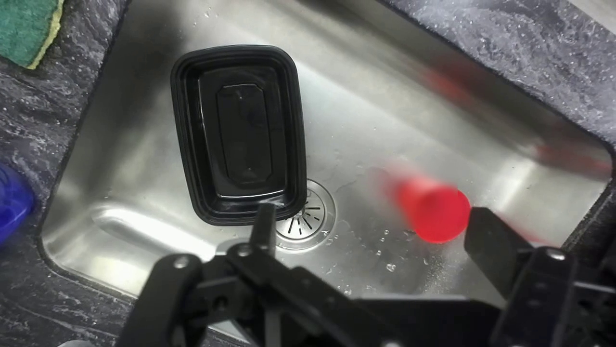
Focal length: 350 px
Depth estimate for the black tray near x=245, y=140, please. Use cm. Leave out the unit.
48.1

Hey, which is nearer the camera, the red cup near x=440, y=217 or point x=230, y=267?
point x=230, y=267

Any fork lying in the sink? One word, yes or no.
No

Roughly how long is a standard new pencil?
A standard new pencil is about 19 cm long.

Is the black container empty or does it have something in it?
Empty

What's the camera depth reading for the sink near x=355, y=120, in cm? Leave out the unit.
48.8

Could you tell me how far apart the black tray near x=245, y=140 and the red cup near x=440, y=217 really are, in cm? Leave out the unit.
27.5

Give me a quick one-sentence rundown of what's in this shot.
A wrist or gripper camera looks down into a metal sink with a black plastic container and a blurry red object in it, with dark gripper parts at the bottom edge.

